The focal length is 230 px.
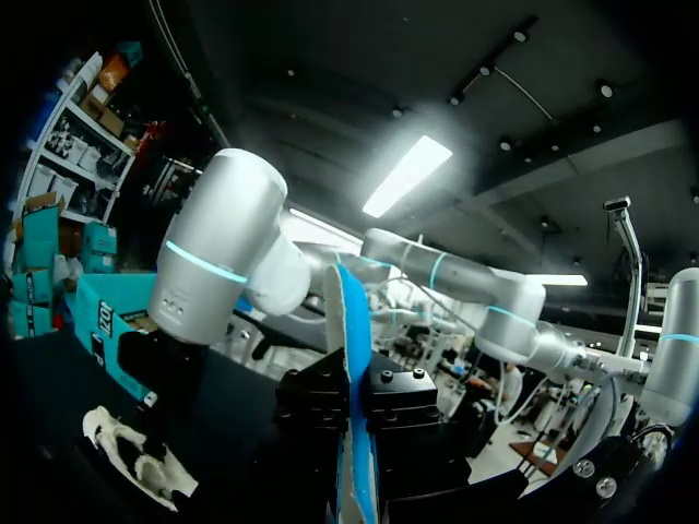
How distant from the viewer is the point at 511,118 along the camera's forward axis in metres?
1.38

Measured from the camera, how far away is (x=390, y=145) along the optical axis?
260.8 centimetres

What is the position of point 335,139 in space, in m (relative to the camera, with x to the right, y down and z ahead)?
(-0.292, -1.838, 2.895)

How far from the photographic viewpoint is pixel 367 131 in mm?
2499

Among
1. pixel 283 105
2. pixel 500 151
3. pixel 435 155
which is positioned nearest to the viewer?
pixel 435 155

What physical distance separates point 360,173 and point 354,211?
1503 millimetres

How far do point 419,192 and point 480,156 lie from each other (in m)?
1.31

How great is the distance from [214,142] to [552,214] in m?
5.53

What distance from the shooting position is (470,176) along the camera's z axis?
2448 mm

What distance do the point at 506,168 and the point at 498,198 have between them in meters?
0.39

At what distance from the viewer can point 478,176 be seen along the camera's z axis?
2.37 meters

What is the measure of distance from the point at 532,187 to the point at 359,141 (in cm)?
220.2

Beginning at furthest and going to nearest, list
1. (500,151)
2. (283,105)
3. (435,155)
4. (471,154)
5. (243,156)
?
(283,105), (471,154), (500,151), (435,155), (243,156)

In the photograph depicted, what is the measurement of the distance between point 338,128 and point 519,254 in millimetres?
3724

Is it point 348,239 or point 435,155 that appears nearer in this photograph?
point 435,155

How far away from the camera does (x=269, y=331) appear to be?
1270mm

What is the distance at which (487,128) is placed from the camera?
1652 mm

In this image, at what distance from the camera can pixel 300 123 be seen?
9.137 ft

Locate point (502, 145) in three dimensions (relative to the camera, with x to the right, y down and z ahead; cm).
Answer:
(145.4, -122.6, 171.1)

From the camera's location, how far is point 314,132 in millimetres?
2907

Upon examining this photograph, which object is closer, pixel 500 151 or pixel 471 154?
pixel 500 151

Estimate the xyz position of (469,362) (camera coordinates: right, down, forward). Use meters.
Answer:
(1.137, 0.949, 2.000)

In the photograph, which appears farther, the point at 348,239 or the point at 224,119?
the point at 348,239
